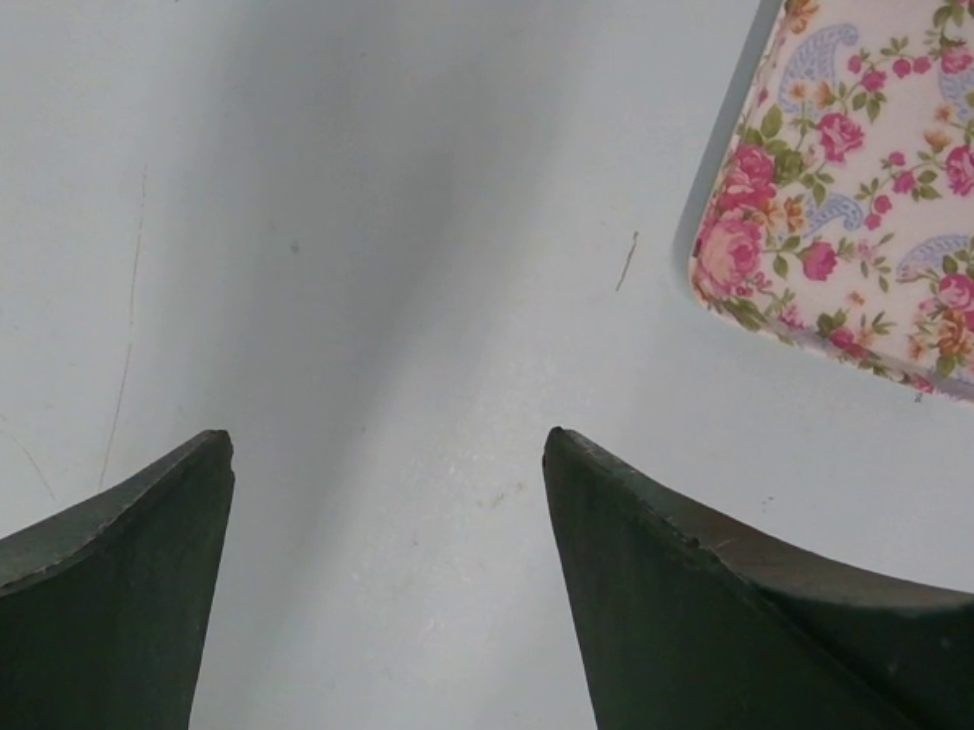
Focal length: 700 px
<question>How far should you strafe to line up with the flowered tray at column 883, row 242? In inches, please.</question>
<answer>Right by 8.0 inches</answer>
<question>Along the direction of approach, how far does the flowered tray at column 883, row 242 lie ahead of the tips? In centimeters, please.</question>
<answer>13.8 centimeters</answer>
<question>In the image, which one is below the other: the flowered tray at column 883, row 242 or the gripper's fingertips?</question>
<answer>The gripper's fingertips</answer>
